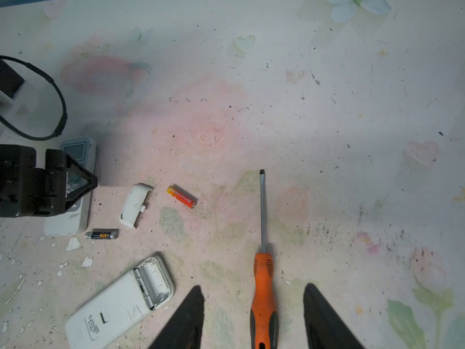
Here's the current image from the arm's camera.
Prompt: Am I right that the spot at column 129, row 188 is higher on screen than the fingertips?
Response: yes

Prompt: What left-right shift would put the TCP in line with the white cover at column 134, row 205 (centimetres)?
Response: 15.6 cm left

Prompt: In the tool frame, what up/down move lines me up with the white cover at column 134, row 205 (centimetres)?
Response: 5.9 cm down

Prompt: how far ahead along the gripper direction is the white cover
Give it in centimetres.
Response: 16.7 cm

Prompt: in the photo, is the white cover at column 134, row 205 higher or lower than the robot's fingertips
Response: higher

